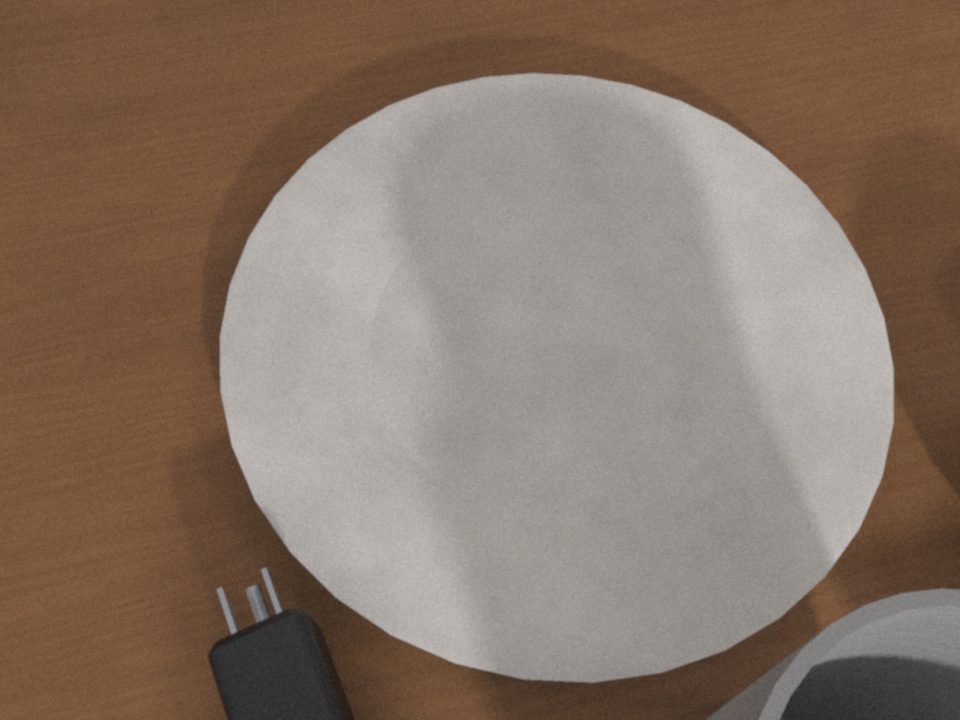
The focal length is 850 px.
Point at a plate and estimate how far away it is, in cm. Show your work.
Pixel: (556, 377)
Opposite edges: (225, 311), (888, 444)
Span in the image = √((888 - 225)² + (444 - 311)²) = 676 px
Actual span ≈ 21.8 cm
Depth = focal length · actual span / span in the image = 850 · 21.8 / 676 = 27.4 cm
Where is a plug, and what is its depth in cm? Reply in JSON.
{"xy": [276, 664], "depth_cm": 21.6}
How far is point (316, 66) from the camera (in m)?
0.351
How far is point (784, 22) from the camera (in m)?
0.371
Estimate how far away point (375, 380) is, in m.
0.287
